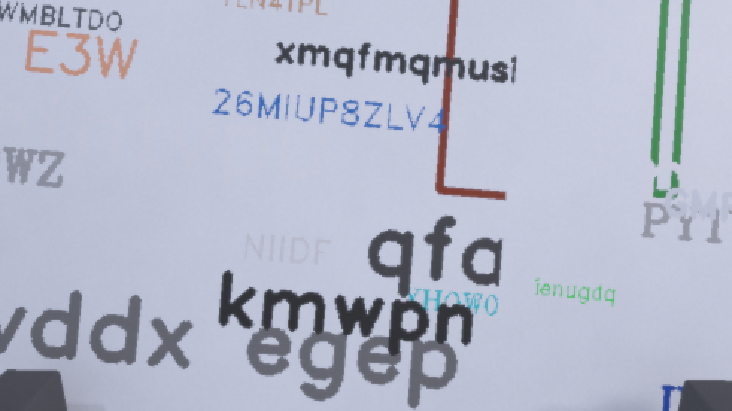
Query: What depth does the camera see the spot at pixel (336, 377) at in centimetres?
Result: 10.8 cm
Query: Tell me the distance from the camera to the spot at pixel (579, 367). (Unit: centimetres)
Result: 10.8 cm
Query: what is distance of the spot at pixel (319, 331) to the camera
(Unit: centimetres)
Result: 10.8 cm
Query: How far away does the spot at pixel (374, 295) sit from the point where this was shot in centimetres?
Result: 10.8 cm
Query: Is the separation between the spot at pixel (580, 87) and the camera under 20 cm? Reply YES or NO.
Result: YES
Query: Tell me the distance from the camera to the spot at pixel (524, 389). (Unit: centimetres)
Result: 10.8 cm
